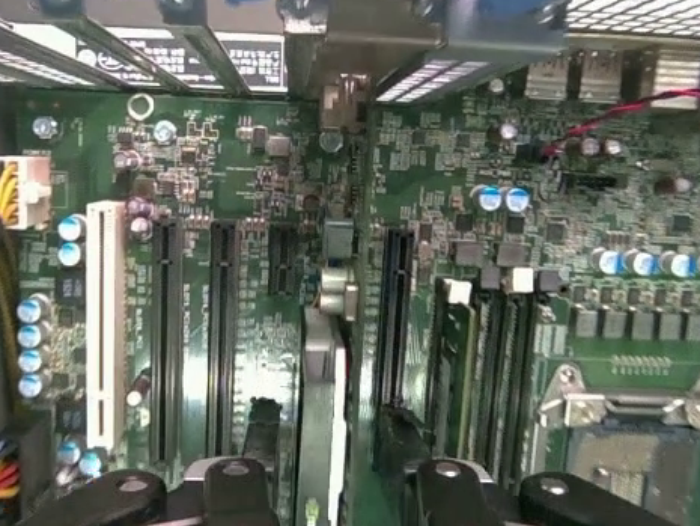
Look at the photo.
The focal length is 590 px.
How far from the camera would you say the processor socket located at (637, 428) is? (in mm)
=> 233 mm.
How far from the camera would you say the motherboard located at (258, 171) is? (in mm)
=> 206 mm.
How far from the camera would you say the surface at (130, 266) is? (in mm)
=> 205 mm.
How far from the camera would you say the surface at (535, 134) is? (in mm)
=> 212 mm.
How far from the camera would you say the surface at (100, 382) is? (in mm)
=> 200 mm.
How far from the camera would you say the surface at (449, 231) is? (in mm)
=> 216 mm.
